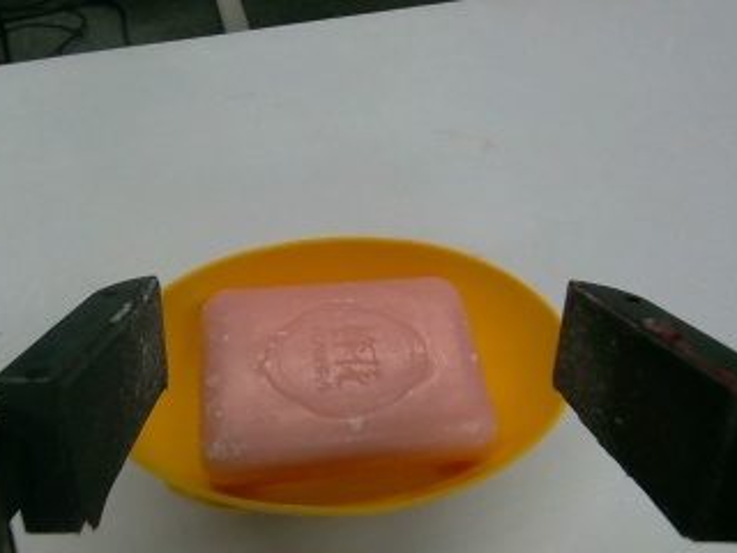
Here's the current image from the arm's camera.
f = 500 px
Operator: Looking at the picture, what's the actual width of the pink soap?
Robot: 5.1 cm
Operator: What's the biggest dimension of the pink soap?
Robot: 7.3 cm
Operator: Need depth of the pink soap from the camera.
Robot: 12.8 cm
